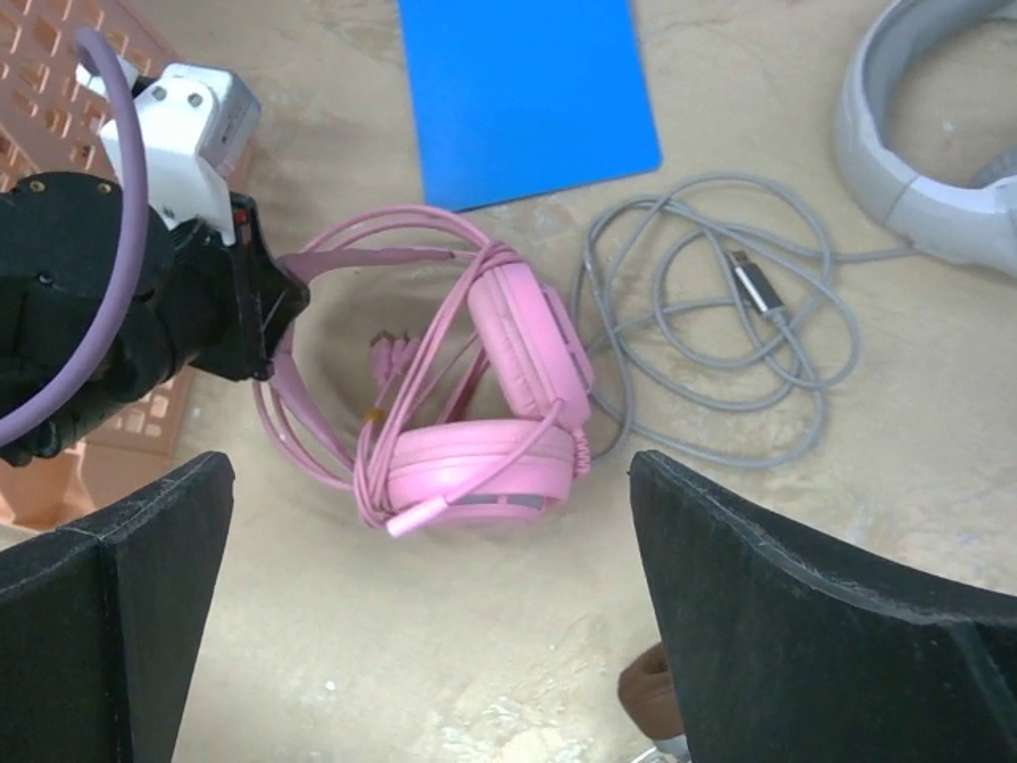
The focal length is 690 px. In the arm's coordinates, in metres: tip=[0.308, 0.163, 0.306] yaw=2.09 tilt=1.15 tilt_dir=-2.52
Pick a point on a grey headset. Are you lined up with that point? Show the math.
Grey headset: at (946, 213)
Where the gripper would land if lowered vertically: (533, 522)
Error right in the image ≈ 0.221 m
Error up in the image ≈ 0.156 m
Image right, in the arm's axes = (cos(yaw), sin(yaw)) = (cos(2.09), sin(2.09)) = (-0.496, 0.868)
Image up, in the arm's axes = (-sin(yaw), cos(yaw)) = (-0.868, -0.496)
Move = error right × image right + error up × image up = 0.221 × (-0.496, 0.868) + 0.156 × (-0.868, -0.496) = (-0.245, 0.114) m
Goal = tip + move = (0.308, 0.163) + (-0.245, 0.114) = (0.063, 0.277) m
Distance to move = √((-0.245)² + 0.114²) = 0.270 m
Lined up (within 0.02 m)? 0.270 ≥ 0.02, so no
